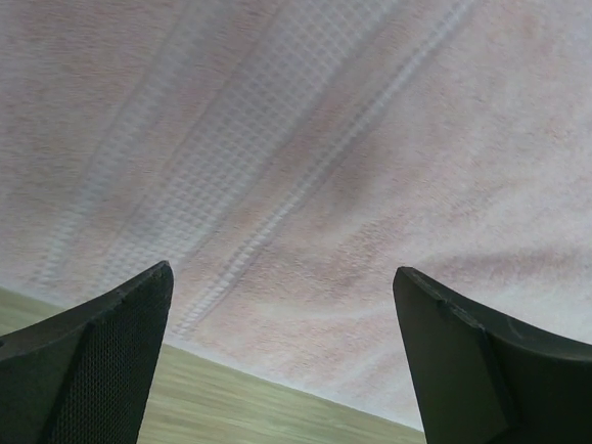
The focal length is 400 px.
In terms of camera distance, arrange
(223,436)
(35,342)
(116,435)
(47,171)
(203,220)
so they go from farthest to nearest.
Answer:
1. (223,436)
2. (203,220)
3. (47,171)
4. (116,435)
5. (35,342)

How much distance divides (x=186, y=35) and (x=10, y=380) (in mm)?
108

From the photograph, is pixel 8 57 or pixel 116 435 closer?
pixel 116 435

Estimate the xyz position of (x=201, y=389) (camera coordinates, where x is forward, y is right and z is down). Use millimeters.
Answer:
(222, -52, 93)

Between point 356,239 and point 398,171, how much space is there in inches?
1.47

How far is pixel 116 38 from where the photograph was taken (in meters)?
0.12

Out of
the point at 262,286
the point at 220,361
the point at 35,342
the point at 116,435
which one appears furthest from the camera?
the point at 220,361

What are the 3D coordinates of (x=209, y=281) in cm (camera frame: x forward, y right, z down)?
(18.3, -4.0, 2.7)

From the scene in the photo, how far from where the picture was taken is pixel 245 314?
0.20m

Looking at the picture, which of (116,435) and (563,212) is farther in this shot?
(563,212)

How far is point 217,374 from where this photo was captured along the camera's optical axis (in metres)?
0.22

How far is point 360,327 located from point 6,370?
183mm

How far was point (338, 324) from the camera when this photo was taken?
217mm

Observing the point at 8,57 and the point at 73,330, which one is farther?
the point at 8,57

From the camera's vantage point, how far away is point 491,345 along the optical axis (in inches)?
3.17

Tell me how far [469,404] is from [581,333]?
0.24 m

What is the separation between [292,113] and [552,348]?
11.2 centimetres

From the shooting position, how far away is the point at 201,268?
178 millimetres

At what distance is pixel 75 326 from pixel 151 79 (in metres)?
0.08

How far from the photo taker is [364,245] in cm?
19.1

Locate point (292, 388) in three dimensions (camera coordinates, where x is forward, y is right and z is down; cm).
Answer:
(23.9, -0.2, 9.9)

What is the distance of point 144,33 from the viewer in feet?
0.41

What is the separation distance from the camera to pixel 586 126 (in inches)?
7.07
